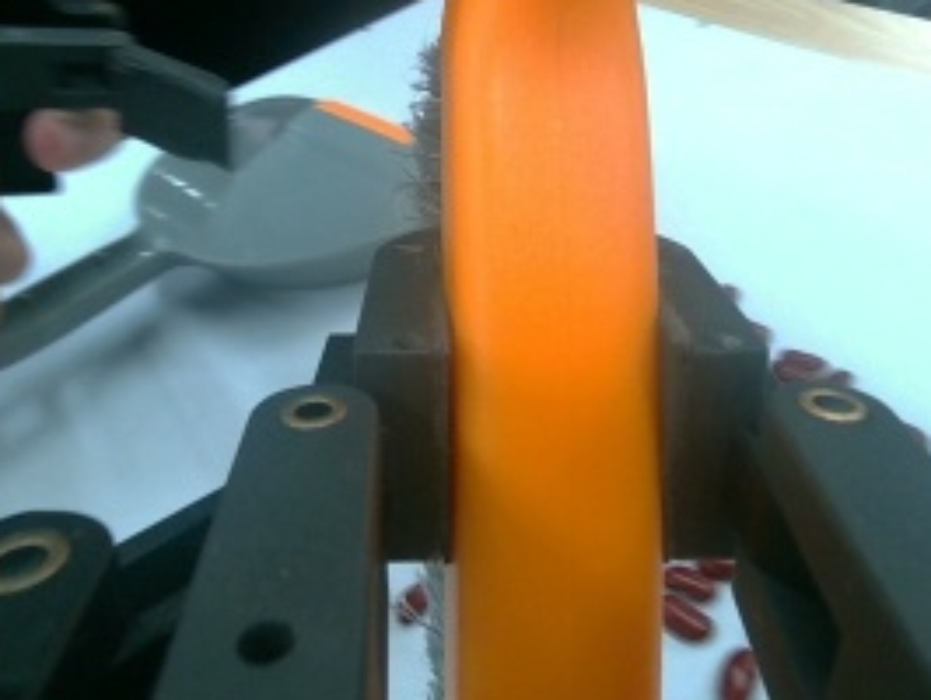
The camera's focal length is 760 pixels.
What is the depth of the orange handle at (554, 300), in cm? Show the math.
Physical span: about 2.2 cm
Edge pixels: (446, 302), (660, 299)
Apparent span = sqrt((660 - 446)^2 + (302 - 299)^2) = 214 px
Distance from the camera = focal length * physical span / apparent span = 760 * 2.2 / 214 = 7.8 cm
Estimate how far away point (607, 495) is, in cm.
7.6
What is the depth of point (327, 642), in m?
0.047
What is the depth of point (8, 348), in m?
0.300
